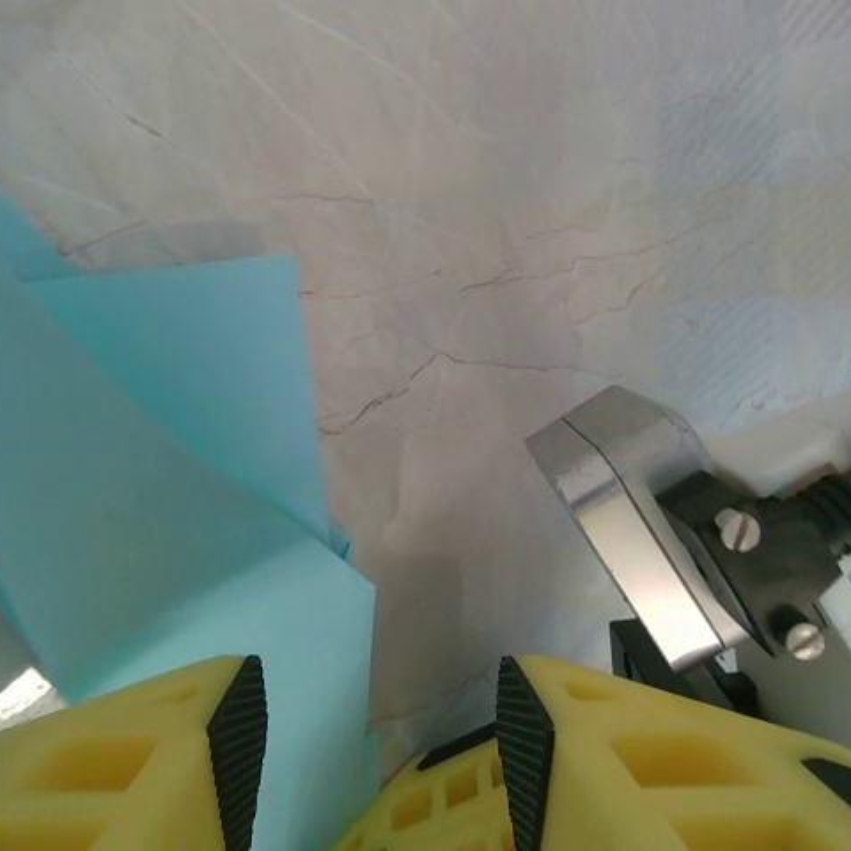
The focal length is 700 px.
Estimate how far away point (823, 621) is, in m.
0.099
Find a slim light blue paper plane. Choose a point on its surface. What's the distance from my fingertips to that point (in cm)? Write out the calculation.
Where the fingertips would meet: pixel (380, 691), depth: about 9.3 cm
Slim light blue paper plane: pixel (103, 438), depth: about 10.2 cm
Ahead = object depth - fingertip depth = 10.2 - 9.3 = 0.9 cm
Right of the fingertips: about -4.1 cm
Down from the fingertips: about -3.4 cm
Straight-line distance = sqrt(ahead^2 + right^2 + down^2) = sqrt(0.9^2 + (-4.1)^2 + (-3.4)^2) = 5.4 cm
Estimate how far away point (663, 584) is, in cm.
10.8
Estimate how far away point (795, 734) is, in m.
0.067
